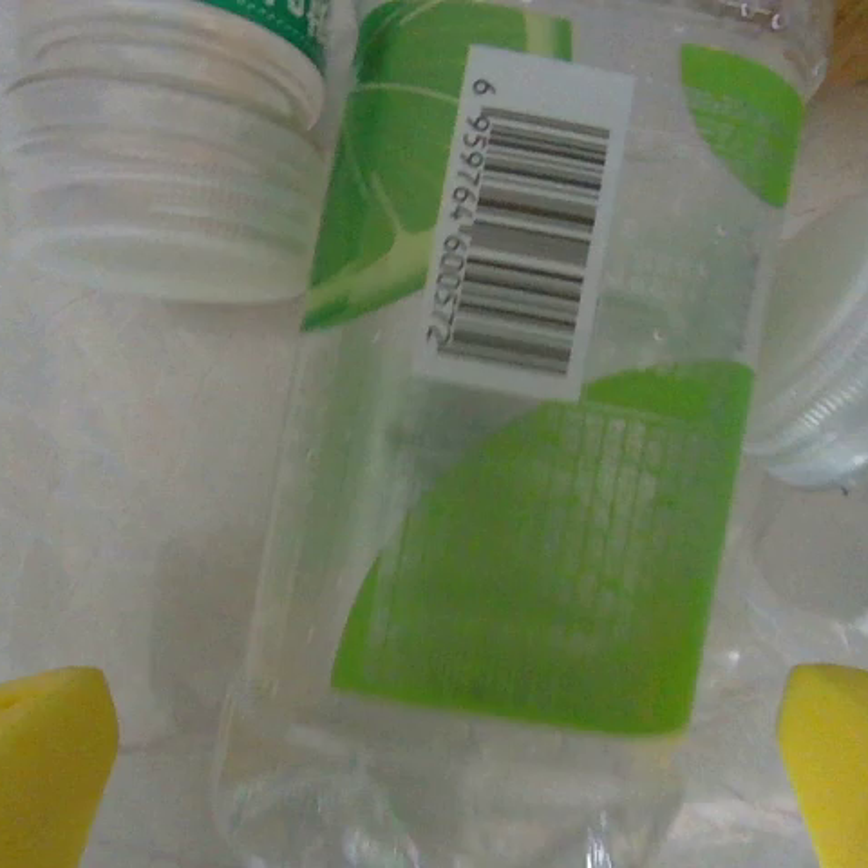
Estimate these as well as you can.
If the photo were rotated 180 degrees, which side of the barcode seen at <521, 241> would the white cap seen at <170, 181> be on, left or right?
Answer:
right
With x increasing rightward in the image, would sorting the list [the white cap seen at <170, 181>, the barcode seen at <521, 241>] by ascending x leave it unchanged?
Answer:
yes
